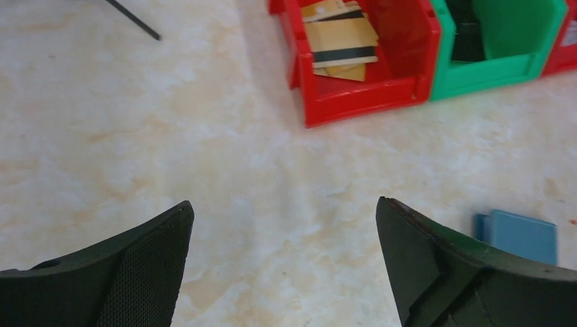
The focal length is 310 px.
How far does the camera sit from point (82, 168) in cm? Digits only. 27.7
Which of point (151, 214) and point (562, 103) is the camera farther from? point (562, 103)
Which is closer to the camera if you compare point (376, 94) and point (228, 11)? point (376, 94)
Depth estimate for point (249, 204), please. I need it in cm. Digits only. 28.2
how far between point (562, 103) and point (249, 204)
I need it in cm. Digits only. 35.6
Range to point (220, 44) in cm? Digits only. 32.1
